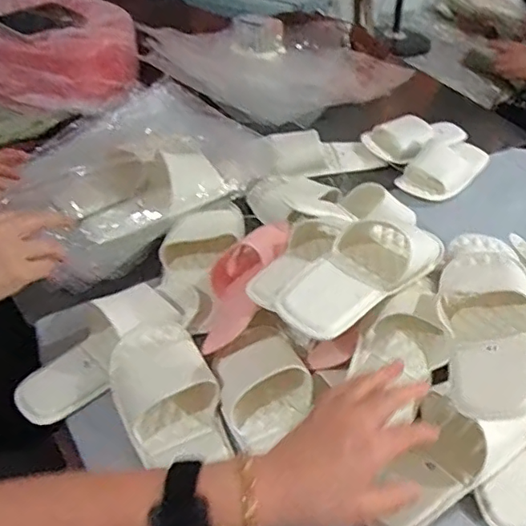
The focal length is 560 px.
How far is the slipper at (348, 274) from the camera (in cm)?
61.0
